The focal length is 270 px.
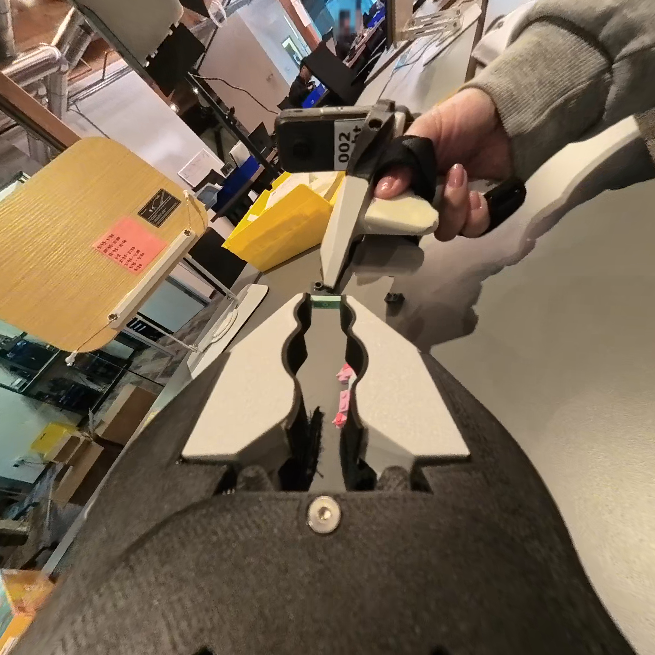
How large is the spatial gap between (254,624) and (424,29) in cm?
124.2

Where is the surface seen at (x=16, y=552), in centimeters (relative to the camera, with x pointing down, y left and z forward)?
(246.1, 339.3, 300.2)

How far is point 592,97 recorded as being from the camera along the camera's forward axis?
0.536 feet

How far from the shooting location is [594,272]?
0.17 meters

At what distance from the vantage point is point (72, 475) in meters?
2.26

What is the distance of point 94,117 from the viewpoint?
4.07 m

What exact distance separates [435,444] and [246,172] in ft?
8.21

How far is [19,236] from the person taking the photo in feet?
1.36

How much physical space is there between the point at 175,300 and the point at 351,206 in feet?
15.48

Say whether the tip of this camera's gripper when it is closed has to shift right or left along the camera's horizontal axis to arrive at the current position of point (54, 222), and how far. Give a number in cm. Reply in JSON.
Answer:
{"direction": "left", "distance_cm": 43.4}

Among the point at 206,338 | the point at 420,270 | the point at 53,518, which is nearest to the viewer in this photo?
the point at 420,270

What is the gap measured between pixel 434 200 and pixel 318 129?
11.4 centimetres

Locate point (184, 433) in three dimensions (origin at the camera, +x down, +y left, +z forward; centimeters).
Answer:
(2.6, 3.5, 6.8)

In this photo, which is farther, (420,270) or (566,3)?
(420,270)

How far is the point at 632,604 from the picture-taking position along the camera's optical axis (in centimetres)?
9.4

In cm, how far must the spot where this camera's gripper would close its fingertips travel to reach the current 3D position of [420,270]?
15.7

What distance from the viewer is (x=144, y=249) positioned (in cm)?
48.5

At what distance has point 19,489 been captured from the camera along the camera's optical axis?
461.5cm

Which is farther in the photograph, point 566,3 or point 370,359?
point 566,3

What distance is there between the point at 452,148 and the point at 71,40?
15.687 ft

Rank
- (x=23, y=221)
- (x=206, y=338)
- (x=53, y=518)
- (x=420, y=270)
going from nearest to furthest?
(x=420, y=270), (x=23, y=221), (x=206, y=338), (x=53, y=518)

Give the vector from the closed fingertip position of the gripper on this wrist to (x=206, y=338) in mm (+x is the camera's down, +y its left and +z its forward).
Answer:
(39, 265, 450)

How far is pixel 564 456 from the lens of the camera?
127 mm

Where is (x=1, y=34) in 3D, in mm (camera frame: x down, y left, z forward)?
(-2293, 2552, 2149)

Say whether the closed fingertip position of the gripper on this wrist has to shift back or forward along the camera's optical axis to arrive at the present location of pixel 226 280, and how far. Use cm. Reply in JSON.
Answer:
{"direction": "forward", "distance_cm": 271.9}

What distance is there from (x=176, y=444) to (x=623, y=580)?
0.519ft

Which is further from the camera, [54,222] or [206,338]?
[206,338]
